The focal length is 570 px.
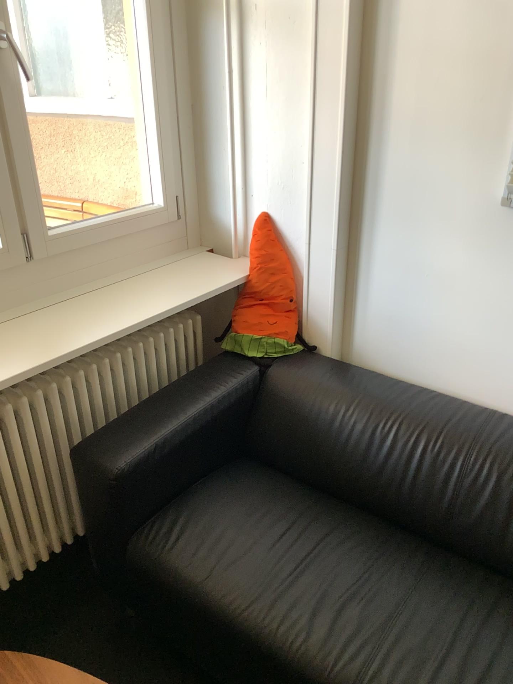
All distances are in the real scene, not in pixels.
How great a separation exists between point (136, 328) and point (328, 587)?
35.1 inches

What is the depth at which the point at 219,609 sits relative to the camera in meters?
1.37

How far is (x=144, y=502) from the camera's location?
162 cm

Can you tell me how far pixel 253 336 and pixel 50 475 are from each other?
0.79 metres

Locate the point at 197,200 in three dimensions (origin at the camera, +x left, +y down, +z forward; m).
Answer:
(0.22, -0.52, 2.18)

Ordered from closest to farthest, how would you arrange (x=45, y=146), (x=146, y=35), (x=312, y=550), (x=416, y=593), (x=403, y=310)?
(x=416, y=593) → (x=312, y=550) → (x=403, y=310) → (x=146, y=35) → (x=45, y=146)

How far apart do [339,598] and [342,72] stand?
1397 mm

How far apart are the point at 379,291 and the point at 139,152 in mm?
1113

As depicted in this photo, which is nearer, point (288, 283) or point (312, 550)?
point (312, 550)

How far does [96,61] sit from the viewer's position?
2.30 metres

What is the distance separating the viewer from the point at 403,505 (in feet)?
5.31

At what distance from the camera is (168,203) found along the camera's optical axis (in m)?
2.16

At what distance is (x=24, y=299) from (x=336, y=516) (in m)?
1.15

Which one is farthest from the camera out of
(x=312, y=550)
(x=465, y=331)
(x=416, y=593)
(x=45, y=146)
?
(x=45, y=146)

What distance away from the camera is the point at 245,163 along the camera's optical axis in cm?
199

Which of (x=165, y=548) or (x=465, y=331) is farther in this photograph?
(x=465, y=331)

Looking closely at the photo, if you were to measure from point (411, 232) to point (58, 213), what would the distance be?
1877 millimetres

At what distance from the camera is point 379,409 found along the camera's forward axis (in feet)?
5.63

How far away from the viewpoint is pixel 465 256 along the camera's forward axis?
5.30 ft

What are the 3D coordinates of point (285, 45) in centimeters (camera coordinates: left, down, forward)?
(-9, -88, 173)

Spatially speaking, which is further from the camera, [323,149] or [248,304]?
[248,304]

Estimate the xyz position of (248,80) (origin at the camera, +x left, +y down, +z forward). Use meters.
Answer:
(0.02, -0.83, 1.86)

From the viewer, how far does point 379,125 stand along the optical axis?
1.64 m
